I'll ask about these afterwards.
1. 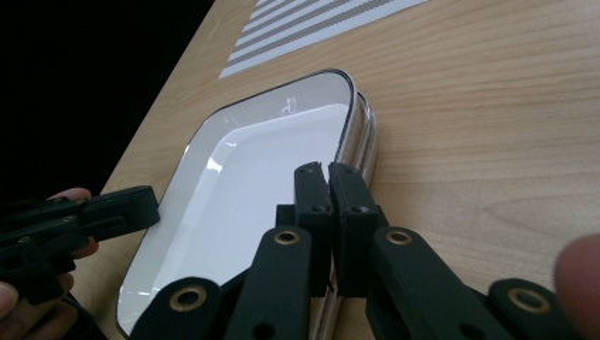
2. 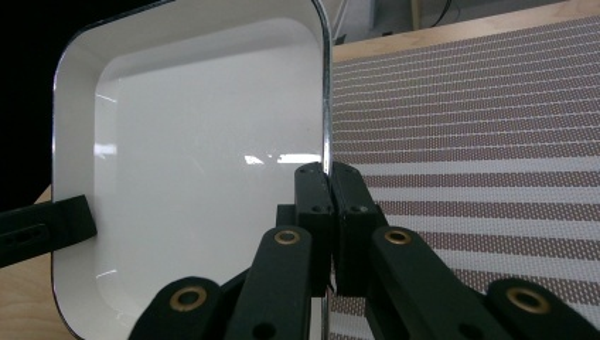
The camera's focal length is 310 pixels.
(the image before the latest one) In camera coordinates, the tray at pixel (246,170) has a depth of 20.7 cm.
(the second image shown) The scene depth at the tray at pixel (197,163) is 16.6 cm.
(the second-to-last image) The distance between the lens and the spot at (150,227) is 20.9 cm.
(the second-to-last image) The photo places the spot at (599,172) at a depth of 9.8 cm.
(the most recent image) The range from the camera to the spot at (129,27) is 18.6 cm.
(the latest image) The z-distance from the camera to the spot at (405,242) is 6.7 cm.
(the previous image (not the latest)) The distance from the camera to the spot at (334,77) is 16.4 cm.
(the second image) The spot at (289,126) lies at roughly 14.2 cm from the camera.
